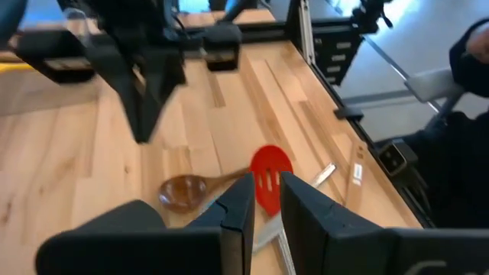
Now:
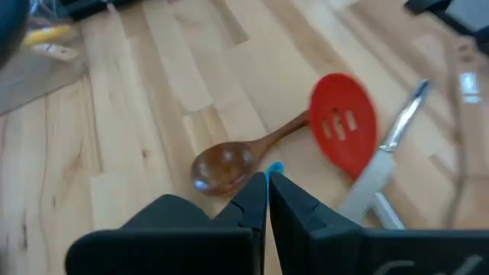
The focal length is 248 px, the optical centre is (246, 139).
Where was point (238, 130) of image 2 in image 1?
[200, 168]
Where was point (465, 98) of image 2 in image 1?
[353, 180]
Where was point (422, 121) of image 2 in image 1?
[325, 189]
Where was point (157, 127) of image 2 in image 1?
[141, 152]
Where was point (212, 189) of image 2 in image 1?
[172, 204]
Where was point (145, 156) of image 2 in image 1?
[126, 172]
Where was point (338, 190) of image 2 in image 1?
[259, 222]
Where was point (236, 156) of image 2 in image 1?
[194, 185]
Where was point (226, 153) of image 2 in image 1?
[188, 182]
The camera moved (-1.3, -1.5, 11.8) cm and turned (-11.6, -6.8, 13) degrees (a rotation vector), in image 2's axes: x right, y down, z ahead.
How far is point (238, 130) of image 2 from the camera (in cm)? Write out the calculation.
Match in image 1: (200, 168)
Lens distortion: small
Corrected for the turn = (200, 168) rotated by (11.6, 6.8, -13) degrees = (232, 124)
Disparity in x = 232 - 238 = -6 px, too small to triangulate
Depth: about 29.7 cm
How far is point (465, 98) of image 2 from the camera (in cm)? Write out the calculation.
Match in image 1: (353, 180)
Lens distortion: small
Corrected for the turn = (353, 180) rotated by (11.6, 6.8, -13) degrees = (391, 101)
Disparity in x = 391 - 465 = -74 px
Pixels from centre = 391 - 246 = 145 px
Depth = (focal length * move right - pixels from centre * move ahead) / disparity = (248 * (-1.3) - 145 * 11.8) / (-74) = (-322.4 - 1711) / (-74) = -2033.4 / (-74) = 27.5 cm
